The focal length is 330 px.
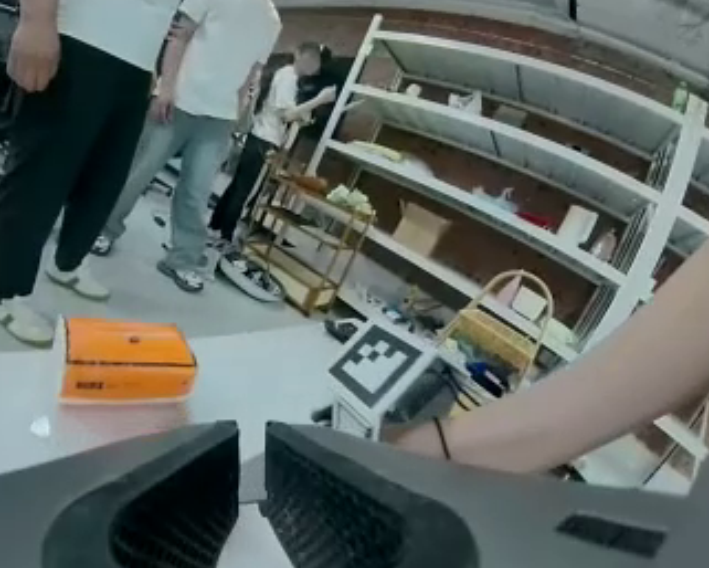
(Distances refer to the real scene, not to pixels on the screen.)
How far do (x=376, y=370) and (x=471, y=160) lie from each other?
8.239 feet

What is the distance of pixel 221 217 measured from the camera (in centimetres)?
209.5

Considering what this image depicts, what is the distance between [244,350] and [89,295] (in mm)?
911

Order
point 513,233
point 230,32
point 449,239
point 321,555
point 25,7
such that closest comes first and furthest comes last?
point 321,555, point 25,7, point 230,32, point 513,233, point 449,239

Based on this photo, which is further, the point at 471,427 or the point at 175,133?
the point at 175,133

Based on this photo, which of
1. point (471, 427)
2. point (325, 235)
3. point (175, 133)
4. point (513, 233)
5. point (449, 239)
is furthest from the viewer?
point (449, 239)

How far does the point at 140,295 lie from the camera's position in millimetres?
1239

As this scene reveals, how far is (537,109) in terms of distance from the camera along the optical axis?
6.974 ft

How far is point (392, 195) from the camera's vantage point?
266.0 cm

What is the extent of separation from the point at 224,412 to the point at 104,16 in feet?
2.963

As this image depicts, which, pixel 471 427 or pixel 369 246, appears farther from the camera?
pixel 369 246

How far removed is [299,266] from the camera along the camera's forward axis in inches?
89.07

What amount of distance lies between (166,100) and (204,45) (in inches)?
12.07

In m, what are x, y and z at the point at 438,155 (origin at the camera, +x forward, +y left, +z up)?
(2.508, -0.665, 0.950)

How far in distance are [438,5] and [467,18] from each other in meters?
0.267

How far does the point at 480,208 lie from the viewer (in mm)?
1801

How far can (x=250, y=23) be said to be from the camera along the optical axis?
3.895 feet

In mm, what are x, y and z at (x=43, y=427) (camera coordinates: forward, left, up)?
(225, 292, -155)

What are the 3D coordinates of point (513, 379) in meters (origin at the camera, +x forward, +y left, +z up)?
(2.025, -0.966, -0.564)

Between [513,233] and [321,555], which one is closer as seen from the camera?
[321,555]

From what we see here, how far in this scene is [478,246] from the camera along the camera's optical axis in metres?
2.399

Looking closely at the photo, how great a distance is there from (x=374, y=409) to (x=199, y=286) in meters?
1.510

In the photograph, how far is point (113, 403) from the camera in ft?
0.959
